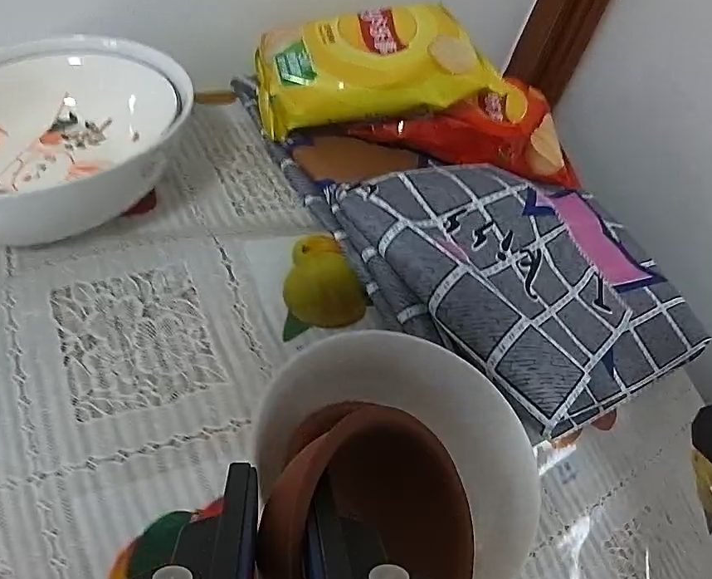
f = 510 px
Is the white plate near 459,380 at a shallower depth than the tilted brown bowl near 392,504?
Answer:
no
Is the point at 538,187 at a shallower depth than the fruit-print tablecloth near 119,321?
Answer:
no
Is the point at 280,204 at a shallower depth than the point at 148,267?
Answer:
no
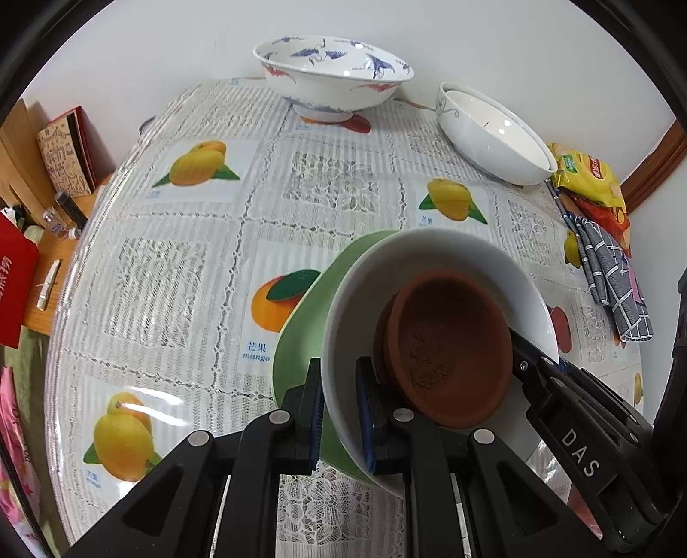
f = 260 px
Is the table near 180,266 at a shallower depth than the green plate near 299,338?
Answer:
no
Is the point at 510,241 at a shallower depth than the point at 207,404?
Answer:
no
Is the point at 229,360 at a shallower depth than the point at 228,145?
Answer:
yes
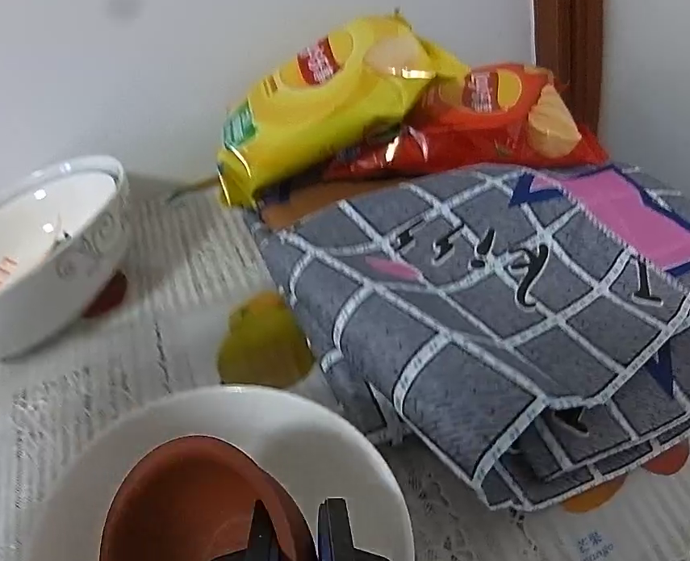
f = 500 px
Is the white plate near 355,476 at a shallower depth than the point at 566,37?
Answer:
yes
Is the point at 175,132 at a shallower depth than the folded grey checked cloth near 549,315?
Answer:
no
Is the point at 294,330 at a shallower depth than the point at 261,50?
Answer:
yes
